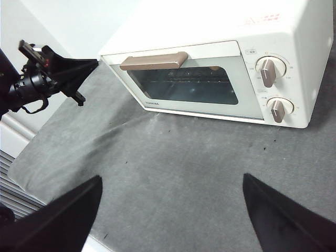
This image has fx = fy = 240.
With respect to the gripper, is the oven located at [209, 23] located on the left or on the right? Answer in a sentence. Aligning the TCP with the oven located at [209, 23] requires a shift to the right.
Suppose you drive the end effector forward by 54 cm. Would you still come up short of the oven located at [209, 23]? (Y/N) N
